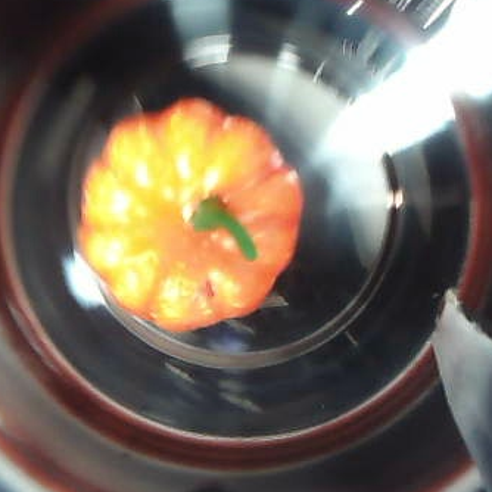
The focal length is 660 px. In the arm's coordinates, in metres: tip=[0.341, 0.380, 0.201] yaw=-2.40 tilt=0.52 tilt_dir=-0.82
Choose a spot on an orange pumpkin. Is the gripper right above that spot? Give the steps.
Orange pumpkin: at (187, 214)
Spot straight below the gripper: (204, 305)
Error right in the image ~ -0.005 m
Error up in the image ~ 0.028 m
Image right, in the arm's axes = (cos(yaw), sin(yaw)) = (cos(-2.40), sin(-2.40)) = (-0.737, -0.675)
Image up, in the arm's axes = (-sin(yaw), cos(yaw)) = (0.675, -0.737)
Move = error right * image right + error up * image up = -0.005 * (-0.737, -0.675) + 0.028 * (0.675, -0.737) = (0.023, -0.017) m
New position = tip + move = (0.341, 0.380) + (0.023, -0.017) = (0.364, 0.363) m
Length of the move = sqrt(0.023**2 + (-0.017)**2) = 0.029 m
Lined up (within 0.02 m)? 0.029 >= 0.02, so no
